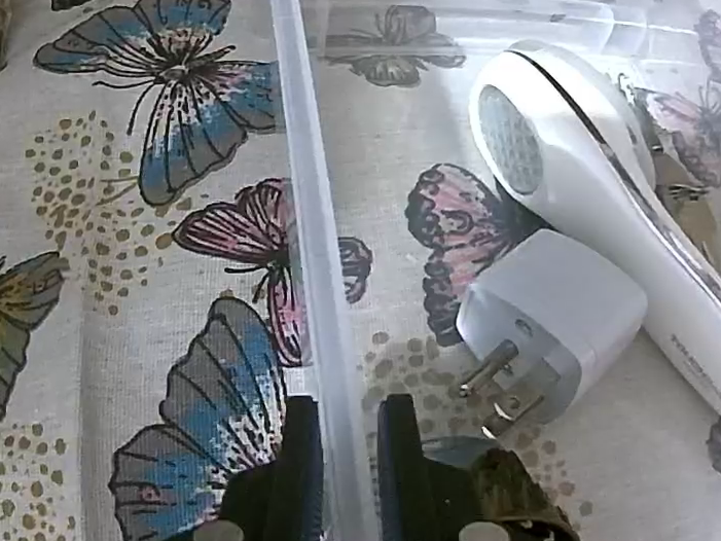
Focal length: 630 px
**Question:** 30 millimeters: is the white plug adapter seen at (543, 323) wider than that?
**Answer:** Yes.

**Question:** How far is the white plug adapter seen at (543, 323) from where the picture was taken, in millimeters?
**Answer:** 134

